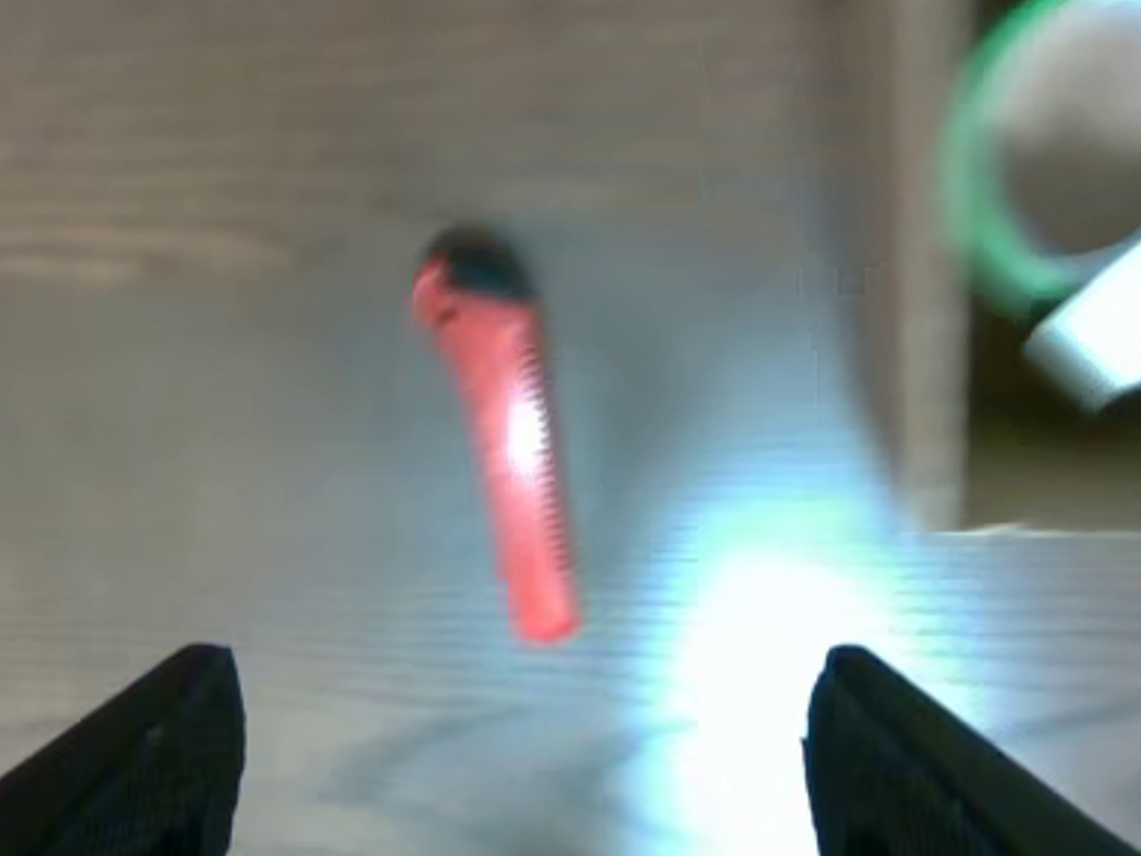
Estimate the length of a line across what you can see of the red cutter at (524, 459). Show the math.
True span ≈ 14.8 cm
Opposite edges: (450, 232), (577, 622)
Apparent span = √((577 − 450)² + (622 − 232)²) = 410 px
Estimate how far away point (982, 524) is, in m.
0.225
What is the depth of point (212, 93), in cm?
33.1
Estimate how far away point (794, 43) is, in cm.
29.5
